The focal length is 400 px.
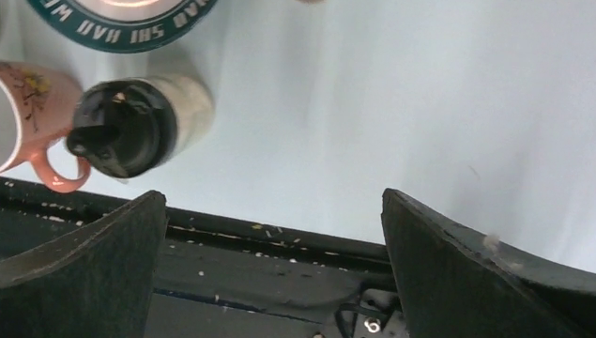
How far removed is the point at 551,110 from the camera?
32.8 centimetres

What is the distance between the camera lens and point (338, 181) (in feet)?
1.175

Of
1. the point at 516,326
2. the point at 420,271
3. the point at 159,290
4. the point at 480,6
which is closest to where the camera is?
the point at 516,326

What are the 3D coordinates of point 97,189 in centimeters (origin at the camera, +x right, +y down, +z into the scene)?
(-19.4, 1.9, 37.8)

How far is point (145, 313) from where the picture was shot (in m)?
0.128

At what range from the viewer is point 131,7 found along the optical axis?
32.2 centimetres

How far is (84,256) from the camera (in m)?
0.086

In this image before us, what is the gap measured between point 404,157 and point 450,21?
0.113 m

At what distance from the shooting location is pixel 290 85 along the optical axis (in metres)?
0.338

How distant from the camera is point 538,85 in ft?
1.063

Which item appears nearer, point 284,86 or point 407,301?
point 407,301

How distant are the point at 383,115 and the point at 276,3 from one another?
0.417 ft

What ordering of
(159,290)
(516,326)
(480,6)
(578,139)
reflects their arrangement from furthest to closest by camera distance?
1. (159,290)
2. (578,139)
3. (480,6)
4. (516,326)

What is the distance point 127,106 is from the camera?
0.236 meters

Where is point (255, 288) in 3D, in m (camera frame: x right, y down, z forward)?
(-0.041, 0.114, 0.389)

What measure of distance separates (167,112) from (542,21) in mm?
285

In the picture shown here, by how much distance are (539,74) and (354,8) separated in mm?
153

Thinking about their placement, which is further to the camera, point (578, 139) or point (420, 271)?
point (578, 139)

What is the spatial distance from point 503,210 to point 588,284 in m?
0.312

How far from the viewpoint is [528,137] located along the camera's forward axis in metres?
0.336

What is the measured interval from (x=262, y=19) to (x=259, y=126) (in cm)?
8.9

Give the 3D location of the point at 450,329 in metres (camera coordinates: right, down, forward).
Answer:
(0.036, 0.038, 0.098)

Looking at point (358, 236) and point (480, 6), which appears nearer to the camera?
point (480, 6)
